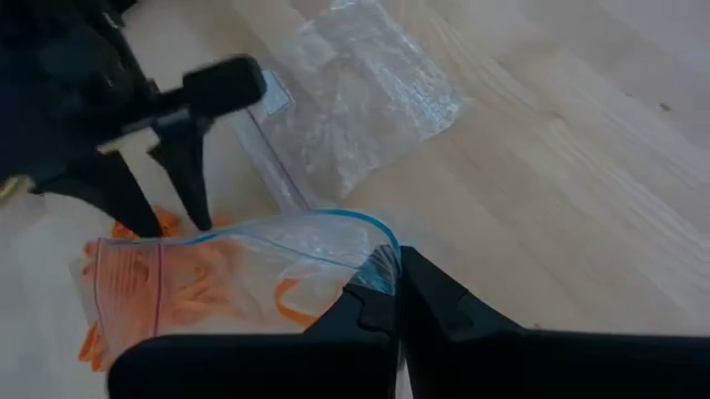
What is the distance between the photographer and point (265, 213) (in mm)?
286

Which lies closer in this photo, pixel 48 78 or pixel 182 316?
pixel 48 78

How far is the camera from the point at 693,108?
241 mm

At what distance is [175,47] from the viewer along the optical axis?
14.29 inches

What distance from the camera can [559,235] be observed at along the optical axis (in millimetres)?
235

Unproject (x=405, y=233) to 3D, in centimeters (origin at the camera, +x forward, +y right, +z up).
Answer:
(25.7, 3.5, -2.3)

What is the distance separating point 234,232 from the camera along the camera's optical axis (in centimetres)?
28.5

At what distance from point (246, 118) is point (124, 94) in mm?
128

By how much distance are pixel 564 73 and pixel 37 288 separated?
473 millimetres

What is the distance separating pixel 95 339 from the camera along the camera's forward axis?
0.933 feet

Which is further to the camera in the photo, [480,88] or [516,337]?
[480,88]

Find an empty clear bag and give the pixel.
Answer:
(366, 90)

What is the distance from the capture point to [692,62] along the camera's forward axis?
0.822ft

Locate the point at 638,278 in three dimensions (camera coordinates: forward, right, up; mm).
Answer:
(218, 174, -48)

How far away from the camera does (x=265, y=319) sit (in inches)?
10.20

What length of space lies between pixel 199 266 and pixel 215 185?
6.9 cm

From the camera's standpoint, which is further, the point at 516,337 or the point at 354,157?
the point at 354,157

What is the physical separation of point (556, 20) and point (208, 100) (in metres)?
0.27
